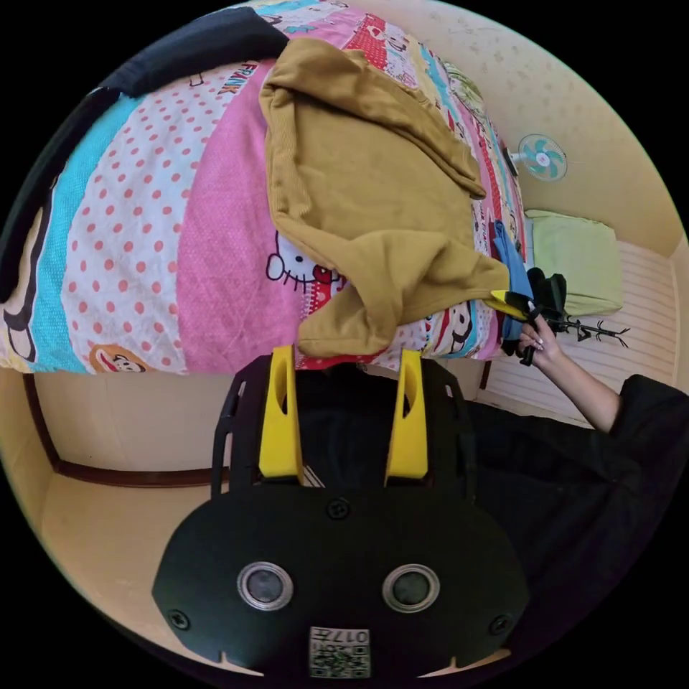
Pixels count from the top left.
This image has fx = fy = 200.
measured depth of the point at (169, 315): 11 cm.
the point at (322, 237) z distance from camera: 14 cm.
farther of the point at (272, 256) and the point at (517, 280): The point at (517, 280).
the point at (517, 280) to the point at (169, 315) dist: 72 cm.
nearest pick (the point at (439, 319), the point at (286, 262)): The point at (286, 262).
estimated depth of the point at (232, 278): 13 cm.
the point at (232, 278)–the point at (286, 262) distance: 4 cm.
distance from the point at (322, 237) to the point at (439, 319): 22 cm.
